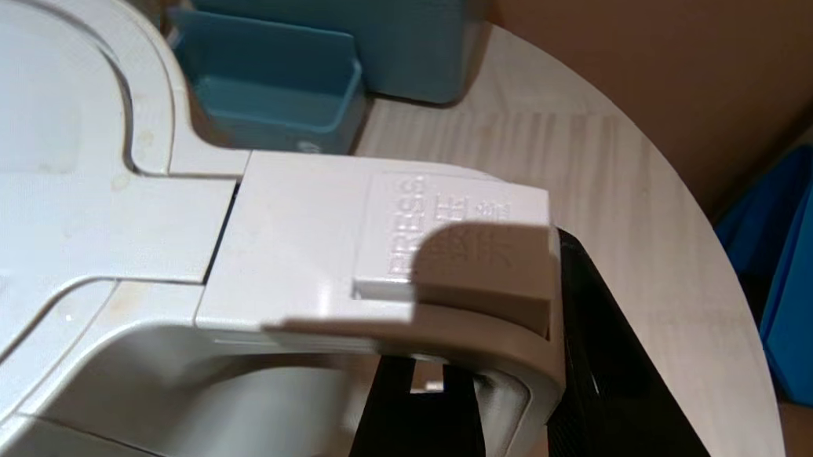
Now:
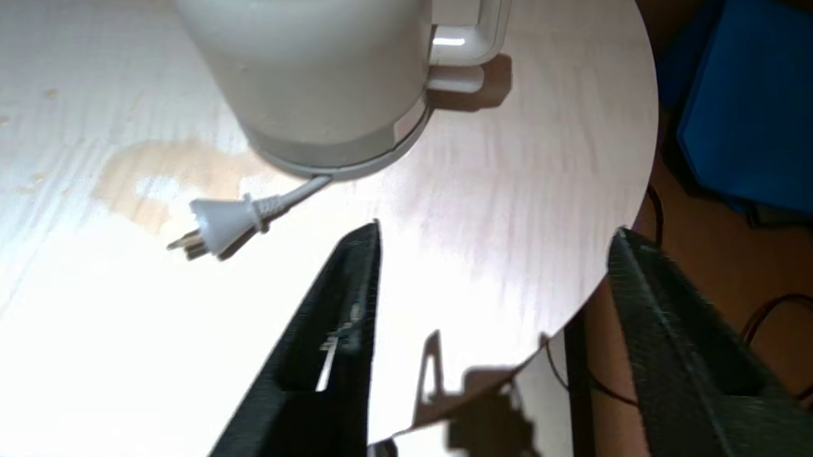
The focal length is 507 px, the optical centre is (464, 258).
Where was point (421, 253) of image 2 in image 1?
out of view
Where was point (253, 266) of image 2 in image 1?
out of view
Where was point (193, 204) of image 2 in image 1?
out of view
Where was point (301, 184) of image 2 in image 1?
out of view
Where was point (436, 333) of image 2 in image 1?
out of view
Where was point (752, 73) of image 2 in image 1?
out of view
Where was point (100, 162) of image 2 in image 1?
out of view
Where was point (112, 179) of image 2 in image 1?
out of view
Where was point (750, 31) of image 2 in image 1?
out of view
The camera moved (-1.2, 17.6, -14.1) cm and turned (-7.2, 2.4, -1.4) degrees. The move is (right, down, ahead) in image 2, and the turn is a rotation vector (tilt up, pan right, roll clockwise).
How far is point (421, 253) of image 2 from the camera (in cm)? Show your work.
Same point in image 1: out of view, so can't triangulate
Estimated depth: about 33.6 cm
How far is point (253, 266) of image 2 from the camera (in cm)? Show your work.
Same point in image 1: out of view, so can't triangulate
Estimated depth: about 33.1 cm
